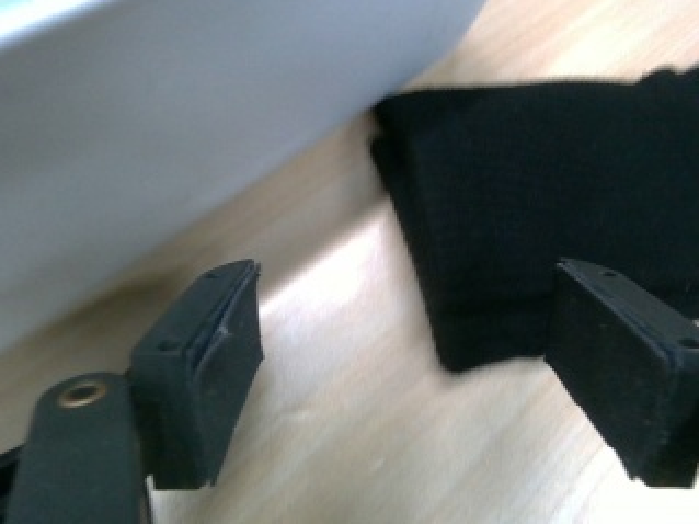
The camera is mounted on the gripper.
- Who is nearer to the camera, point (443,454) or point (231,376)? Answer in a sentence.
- Point (231,376) is nearer the lens.
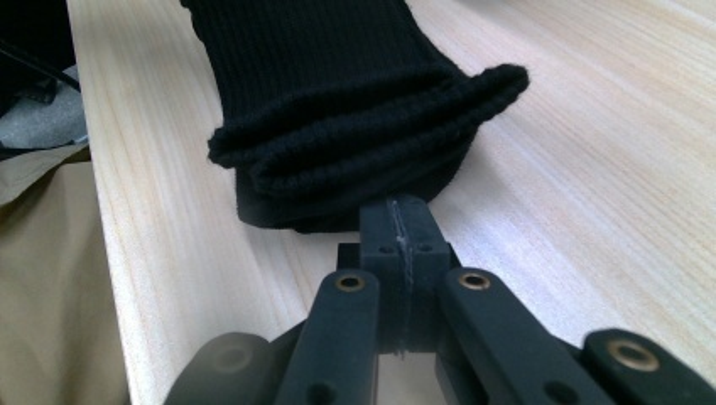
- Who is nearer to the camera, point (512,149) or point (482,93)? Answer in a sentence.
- Point (482,93) is nearer the lens.
